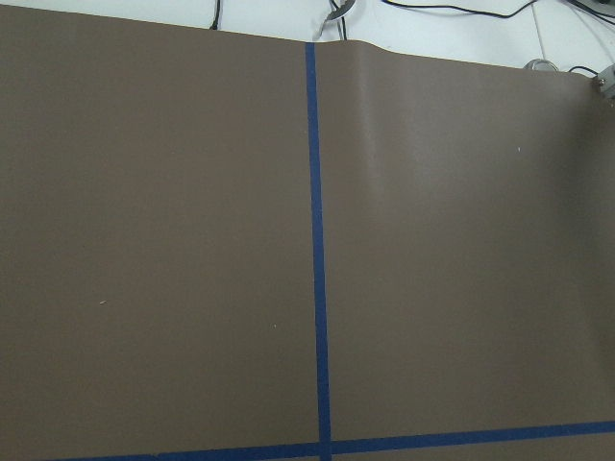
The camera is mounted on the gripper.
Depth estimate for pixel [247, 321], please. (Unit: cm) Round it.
I'd say 38 centimetres.
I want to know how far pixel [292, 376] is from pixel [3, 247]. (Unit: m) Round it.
Around 0.26 metres, point to point.
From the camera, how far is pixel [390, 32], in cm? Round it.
About 65 centimetres from the camera.
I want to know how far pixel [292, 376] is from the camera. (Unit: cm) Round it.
Looks like 38 centimetres.
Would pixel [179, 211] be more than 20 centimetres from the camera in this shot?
yes
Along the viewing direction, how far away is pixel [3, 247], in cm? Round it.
36 centimetres or so.
